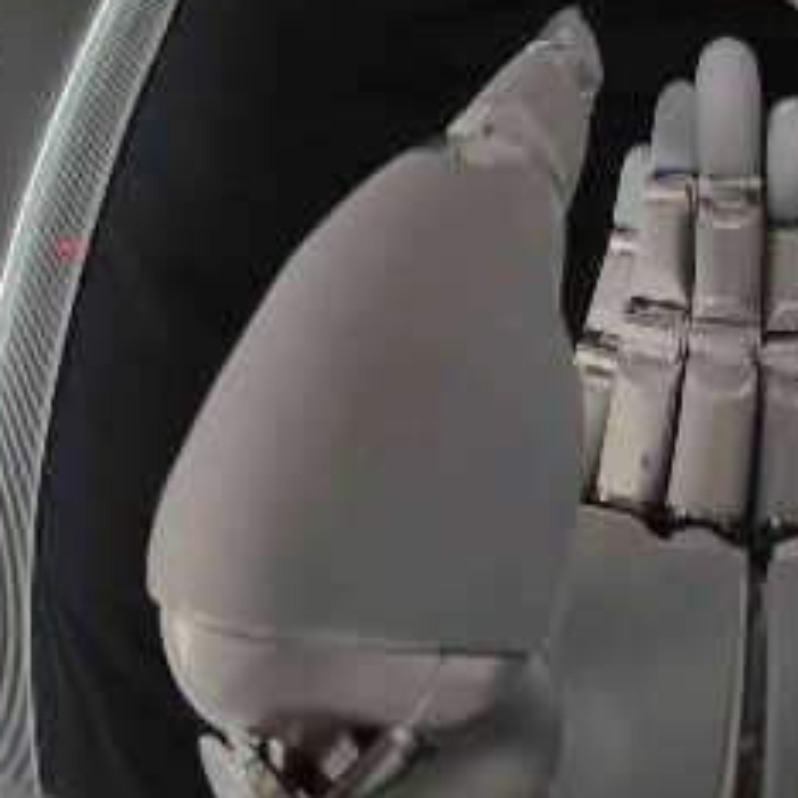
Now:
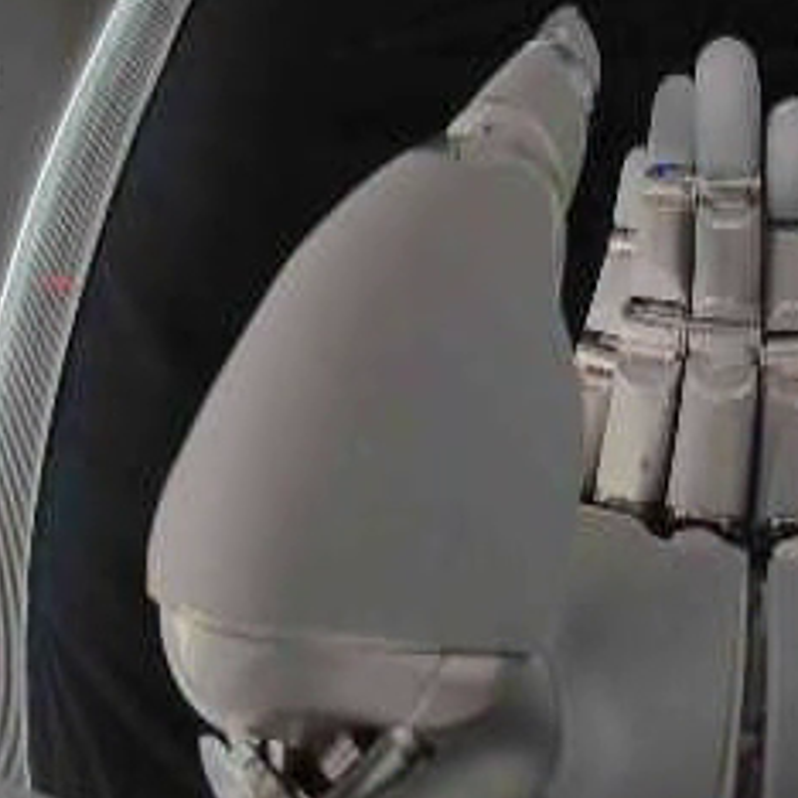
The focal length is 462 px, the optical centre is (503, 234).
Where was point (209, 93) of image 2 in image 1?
[212, 59]
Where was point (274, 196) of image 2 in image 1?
[277, 159]
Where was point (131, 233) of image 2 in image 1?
[135, 198]
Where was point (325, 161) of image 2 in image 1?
[328, 125]
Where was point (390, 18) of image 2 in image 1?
out of view
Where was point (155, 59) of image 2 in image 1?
[158, 24]
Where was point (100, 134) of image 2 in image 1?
[104, 101]
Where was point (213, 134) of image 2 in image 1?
[216, 99]
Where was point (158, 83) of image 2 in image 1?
[161, 49]
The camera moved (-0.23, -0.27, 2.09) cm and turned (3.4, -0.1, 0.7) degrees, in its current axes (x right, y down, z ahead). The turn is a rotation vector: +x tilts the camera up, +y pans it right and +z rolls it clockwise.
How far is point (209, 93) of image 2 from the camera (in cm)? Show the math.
In image 1: (212, 59)
Lens distortion: too large to triangulate
Estimated depth ≈ 104.2 cm
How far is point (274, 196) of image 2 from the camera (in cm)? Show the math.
In image 1: (277, 159)
Lens distortion: too large to triangulate
Estimated depth ≈ 84.0 cm
